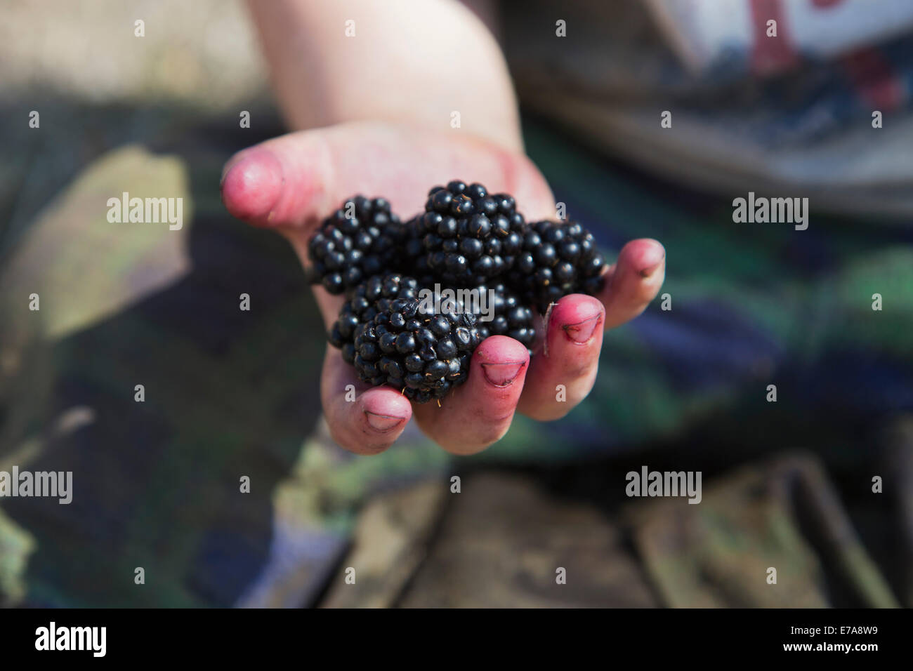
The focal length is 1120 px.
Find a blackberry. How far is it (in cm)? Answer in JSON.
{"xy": [414, 347], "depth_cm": 19.4}
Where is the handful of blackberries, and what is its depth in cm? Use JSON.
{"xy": [442, 282], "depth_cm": 21.2}
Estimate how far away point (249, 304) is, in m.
0.28
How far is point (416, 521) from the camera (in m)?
0.27
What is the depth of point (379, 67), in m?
0.26
